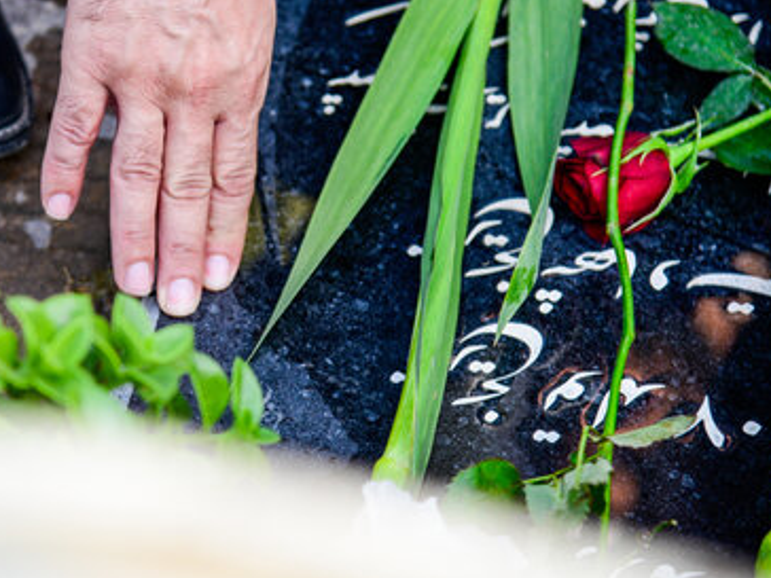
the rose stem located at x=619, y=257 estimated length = 204 mm
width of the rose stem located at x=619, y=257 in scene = 5 mm
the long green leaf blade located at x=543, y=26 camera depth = 719 mm
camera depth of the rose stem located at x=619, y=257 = 637 mm
